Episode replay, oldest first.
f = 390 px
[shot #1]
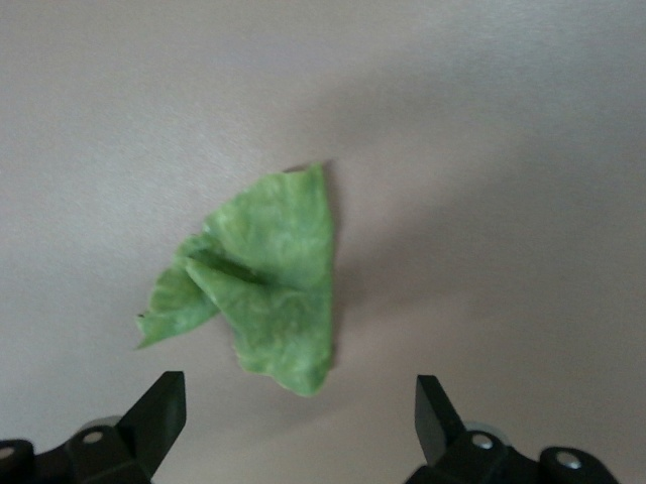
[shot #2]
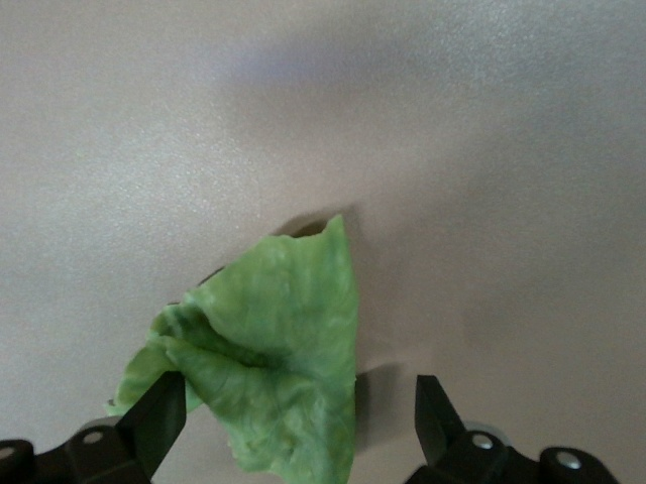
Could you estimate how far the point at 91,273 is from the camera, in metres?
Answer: 0.148 m
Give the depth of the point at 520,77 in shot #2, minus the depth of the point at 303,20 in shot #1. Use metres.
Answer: -0.045 m
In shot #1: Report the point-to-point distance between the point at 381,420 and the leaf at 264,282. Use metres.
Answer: 0.110 m
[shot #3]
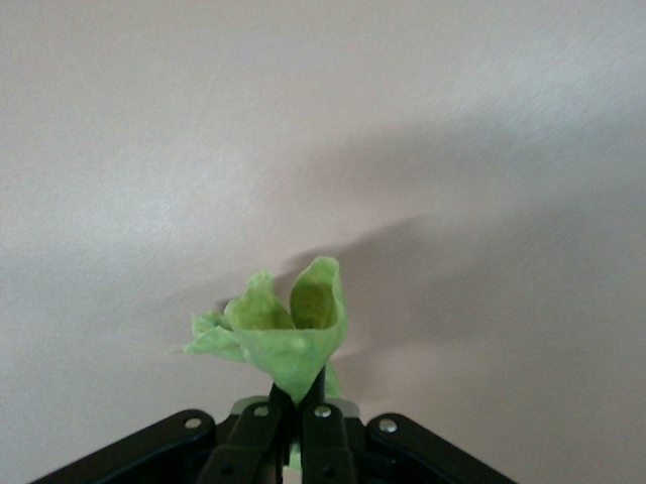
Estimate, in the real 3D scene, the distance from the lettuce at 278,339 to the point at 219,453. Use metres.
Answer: 0.048 m
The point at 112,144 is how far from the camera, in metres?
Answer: 0.193 m
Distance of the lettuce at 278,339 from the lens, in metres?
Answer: 0.137 m
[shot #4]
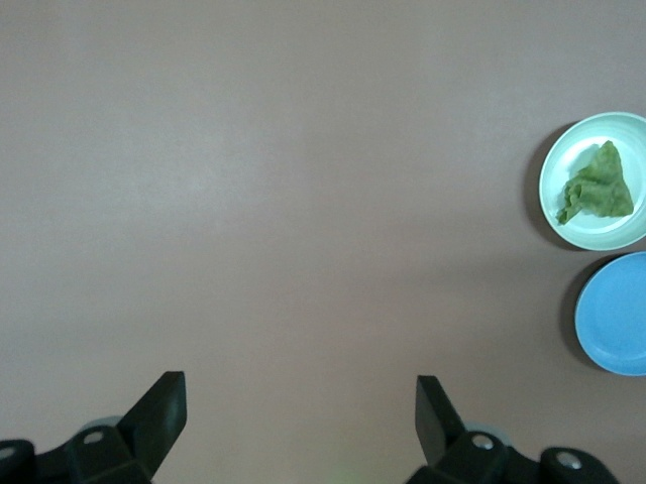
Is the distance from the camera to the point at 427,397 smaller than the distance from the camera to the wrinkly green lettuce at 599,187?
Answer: yes
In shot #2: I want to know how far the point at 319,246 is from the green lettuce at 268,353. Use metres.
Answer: 0.045 m
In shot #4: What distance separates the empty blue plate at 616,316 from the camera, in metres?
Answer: 0.612 m
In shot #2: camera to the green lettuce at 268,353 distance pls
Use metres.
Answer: 0.143 m
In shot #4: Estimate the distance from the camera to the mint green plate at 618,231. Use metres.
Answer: 0.587 m
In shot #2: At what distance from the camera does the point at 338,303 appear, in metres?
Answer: 0.137 m
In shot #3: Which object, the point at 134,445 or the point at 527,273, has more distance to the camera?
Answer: the point at 527,273
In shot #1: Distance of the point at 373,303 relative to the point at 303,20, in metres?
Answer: 0.142 m
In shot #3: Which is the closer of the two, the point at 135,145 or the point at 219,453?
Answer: the point at 219,453
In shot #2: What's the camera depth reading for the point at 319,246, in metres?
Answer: 0.131 m
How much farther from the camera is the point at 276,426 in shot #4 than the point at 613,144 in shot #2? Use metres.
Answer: 0.515 m
